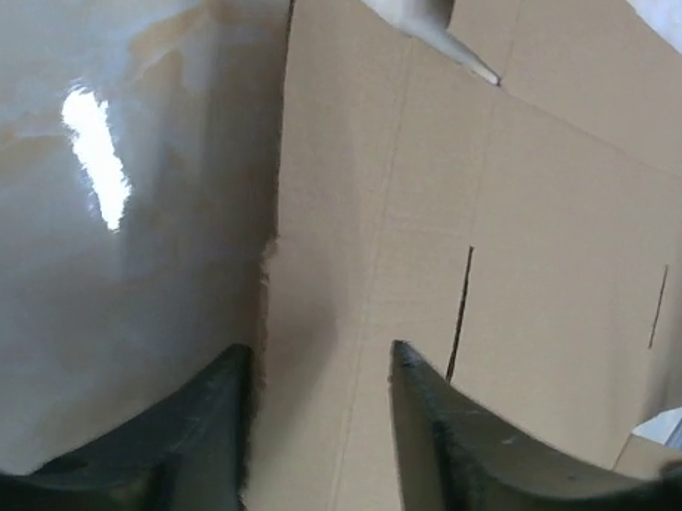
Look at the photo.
What's the difference between how far point 200,306 is and how far point 498,434 is from the camera?
2.2 inches.
Has point 306,83 got more than 3.6 inches of space between it and the camera?
Yes.
What's the camera depth reading for point 188,392?
4.2 inches.
Estimate how far from the lens point 202,424 is.
3.5 inches.
need distance point 202,424 to point 298,448
3.6 inches.
camera to point 76,406 distance pls
4.9 inches.
How far does point 298,448 lie from the point of view of this shot?
6.9 inches.
